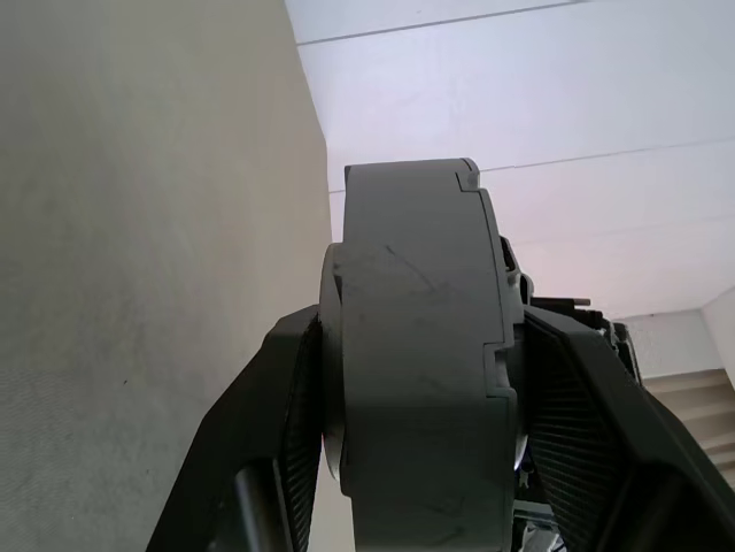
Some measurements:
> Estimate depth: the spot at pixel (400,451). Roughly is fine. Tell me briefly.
The spot at pixel (400,451) sits 8 centimeters from the camera.
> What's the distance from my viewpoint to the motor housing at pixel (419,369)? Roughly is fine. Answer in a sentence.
The motor housing at pixel (419,369) is at a depth of 7 centimeters.
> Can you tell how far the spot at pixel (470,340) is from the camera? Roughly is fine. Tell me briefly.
The spot at pixel (470,340) sits 8 centimeters from the camera.
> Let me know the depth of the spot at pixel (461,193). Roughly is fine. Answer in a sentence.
The image puts the spot at pixel (461,193) at a depth of 10 centimeters.
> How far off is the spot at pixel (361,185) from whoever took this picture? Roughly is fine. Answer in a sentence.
The z-distance from the camera to the spot at pixel (361,185) is 10 centimeters.
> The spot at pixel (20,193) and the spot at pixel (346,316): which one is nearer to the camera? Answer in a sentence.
Measured from the camera, the closer of the spot at pixel (20,193) and the spot at pixel (346,316) is the spot at pixel (346,316).
